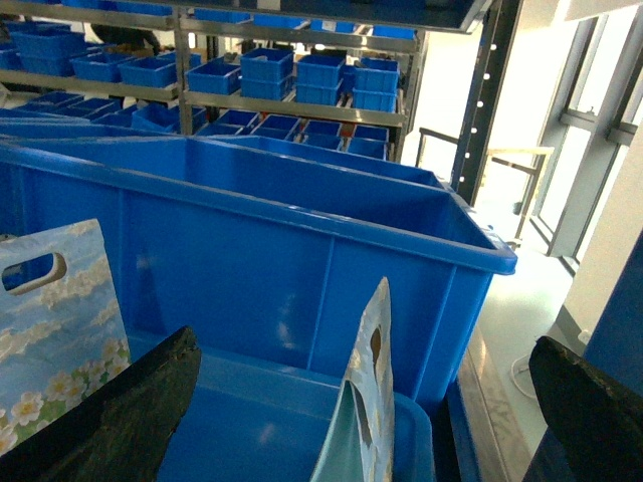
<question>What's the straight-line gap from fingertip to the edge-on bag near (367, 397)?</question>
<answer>about 7.9 centimetres</answer>
